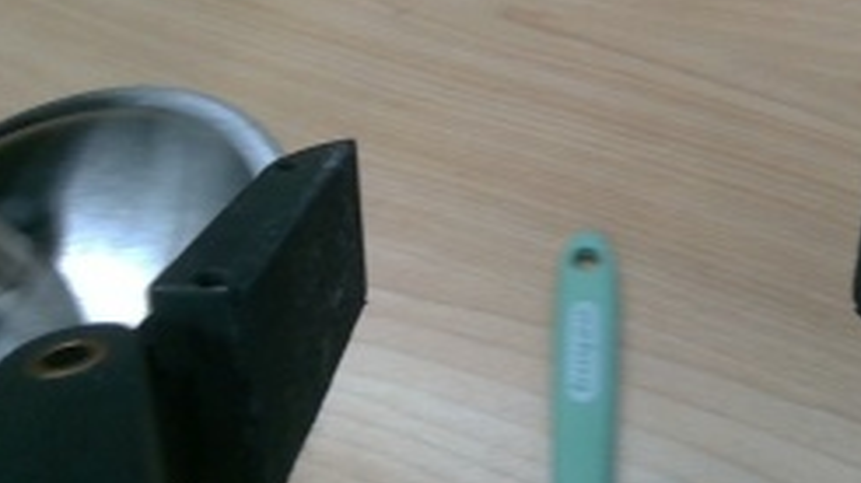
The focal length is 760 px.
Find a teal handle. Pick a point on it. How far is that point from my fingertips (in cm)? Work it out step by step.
Where the fingertips would meet: at (608, 183), depth: about 11.2 cm
Teal handle: at (589, 302), depth: about 18.6 cm
Forward = object depth - fingertip depth = 18.6 - 11.2 = 7.4 cm
Right of the fingertips: about 0.1 cm
Down from the fingertips: about 3.3 cm
Straight-line distance = sqrt(forward^2 + right^2 + down^2) = sqrt(7.4^2 + 0.1^2 + 3.3^2) = 8.1 cm
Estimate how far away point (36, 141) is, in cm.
23.5
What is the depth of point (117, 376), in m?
0.060
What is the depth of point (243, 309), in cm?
6.5
